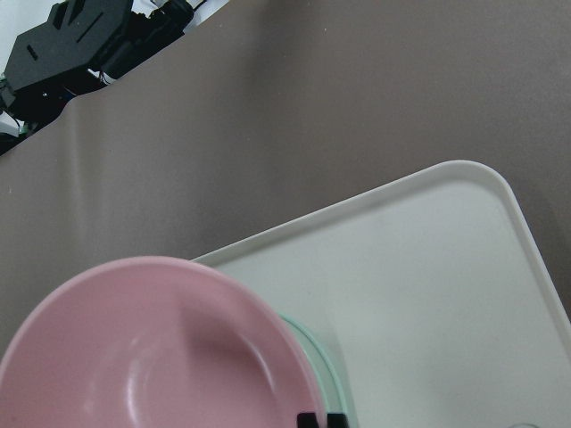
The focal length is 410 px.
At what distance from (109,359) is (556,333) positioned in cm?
23.5

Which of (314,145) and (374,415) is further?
(314,145)

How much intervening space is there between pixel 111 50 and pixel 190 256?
12.31 inches

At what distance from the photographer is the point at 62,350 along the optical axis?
18.6 centimetres

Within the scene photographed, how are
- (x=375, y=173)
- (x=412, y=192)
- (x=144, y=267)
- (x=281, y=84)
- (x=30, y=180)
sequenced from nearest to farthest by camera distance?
(x=144, y=267)
(x=412, y=192)
(x=375, y=173)
(x=281, y=84)
(x=30, y=180)

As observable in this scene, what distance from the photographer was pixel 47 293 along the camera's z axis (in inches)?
18.74

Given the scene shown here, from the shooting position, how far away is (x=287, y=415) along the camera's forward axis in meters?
0.180

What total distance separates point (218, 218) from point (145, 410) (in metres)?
0.198

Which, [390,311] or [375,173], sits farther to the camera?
[375,173]

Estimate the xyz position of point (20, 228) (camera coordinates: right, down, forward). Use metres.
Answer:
(-0.351, 0.021, 0.544)

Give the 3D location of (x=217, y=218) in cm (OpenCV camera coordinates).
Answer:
(-6.3, 0.6, 37.5)

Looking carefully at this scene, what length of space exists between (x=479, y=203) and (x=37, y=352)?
0.842 ft

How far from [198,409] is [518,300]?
18.7 cm

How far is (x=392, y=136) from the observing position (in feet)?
1.016

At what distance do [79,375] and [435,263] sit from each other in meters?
0.212

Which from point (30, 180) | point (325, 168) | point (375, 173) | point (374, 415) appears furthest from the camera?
point (30, 180)

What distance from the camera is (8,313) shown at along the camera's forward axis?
50.7 centimetres

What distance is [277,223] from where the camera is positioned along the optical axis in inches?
13.45

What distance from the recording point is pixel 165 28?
1.805 feet

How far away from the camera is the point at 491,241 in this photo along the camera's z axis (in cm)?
25.6

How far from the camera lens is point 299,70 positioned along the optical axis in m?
0.372

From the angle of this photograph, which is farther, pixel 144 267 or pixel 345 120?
pixel 345 120

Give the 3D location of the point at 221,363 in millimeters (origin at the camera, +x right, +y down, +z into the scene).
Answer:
(-31, 71, 195)
